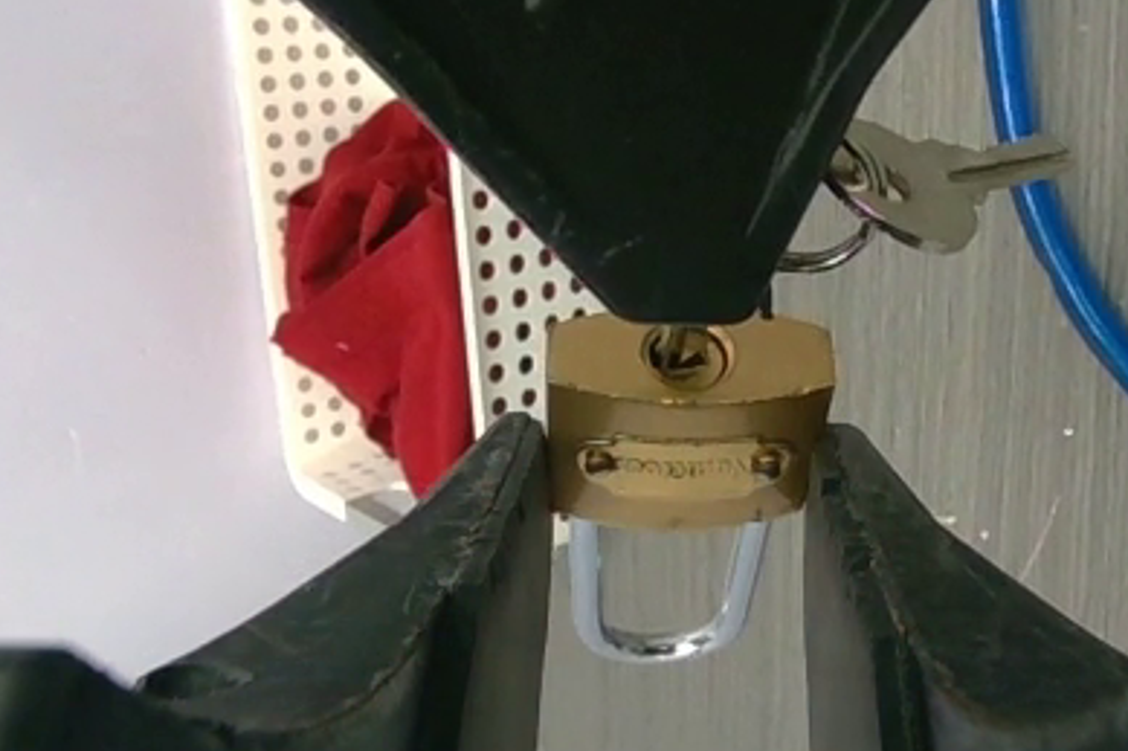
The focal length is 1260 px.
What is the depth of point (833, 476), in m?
0.12
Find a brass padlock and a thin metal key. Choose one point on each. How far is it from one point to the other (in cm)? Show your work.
Brass padlock: at (688, 407), depth ≈ 12.6 cm
Thin metal key: at (926, 210), depth ≈ 10.3 cm
Offset across the image ≈ 2.7 cm
Depth offset = 12.6 - 10.3 = 2.3 cm
Distance = √(offset across the image² + depth offset²) = √(2.7² + 2.3²) = 3.5 cm
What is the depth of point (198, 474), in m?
0.68
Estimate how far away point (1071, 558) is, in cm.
41.6
